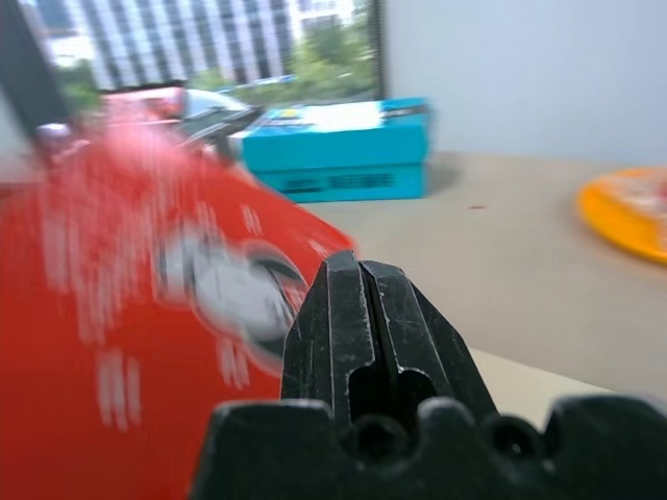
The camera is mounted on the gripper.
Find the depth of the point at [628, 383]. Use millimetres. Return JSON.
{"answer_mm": 238}
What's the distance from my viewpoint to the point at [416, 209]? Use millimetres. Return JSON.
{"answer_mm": 474}
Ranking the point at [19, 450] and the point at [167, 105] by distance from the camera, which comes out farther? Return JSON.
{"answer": "point at [167, 105]"}
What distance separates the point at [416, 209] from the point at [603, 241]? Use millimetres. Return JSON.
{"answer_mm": 186}
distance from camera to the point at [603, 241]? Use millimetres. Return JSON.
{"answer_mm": 365}
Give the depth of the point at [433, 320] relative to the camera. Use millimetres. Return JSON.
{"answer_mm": 73}
